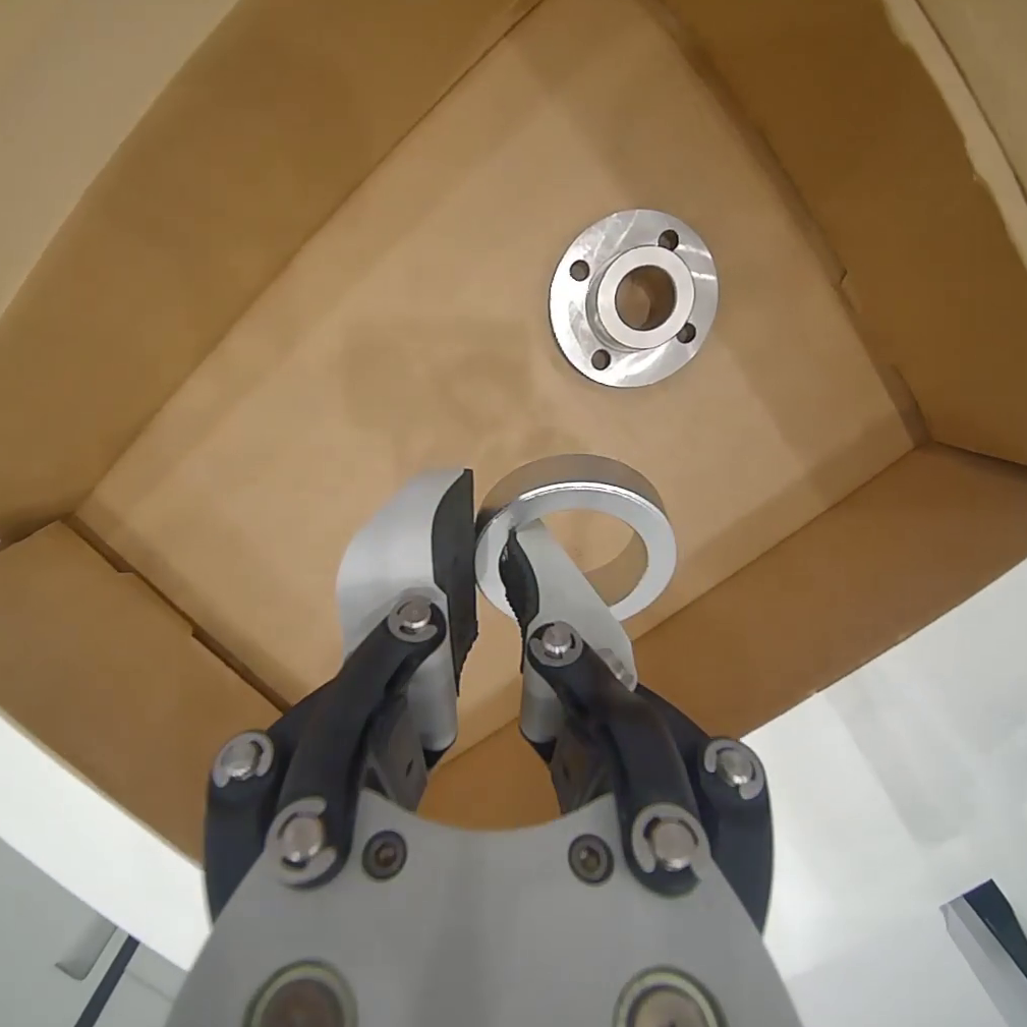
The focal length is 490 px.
**Question:** With the camera turning leftward, would whatever is at the centre of the current view leave the shot earlier or later than the cardboard box at (234, 246)?
**Answer:** earlier

**Question:** Would you be wrong to say the cardboard box at (234, 246) is in neither the centre nor the left of the picture?
**Answer:** yes

